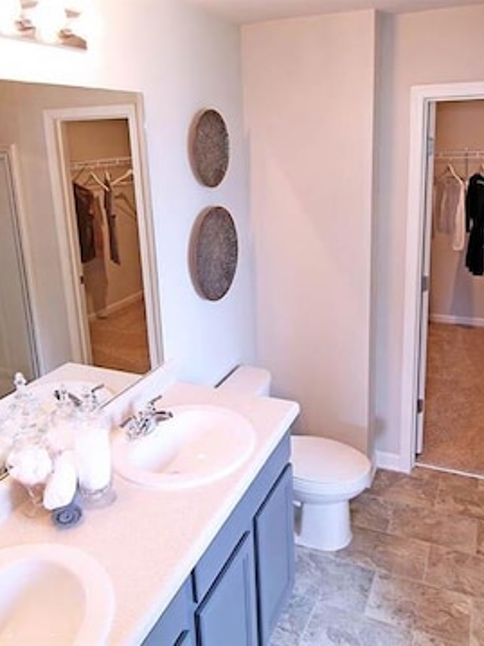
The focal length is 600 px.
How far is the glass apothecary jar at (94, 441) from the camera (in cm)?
156.8
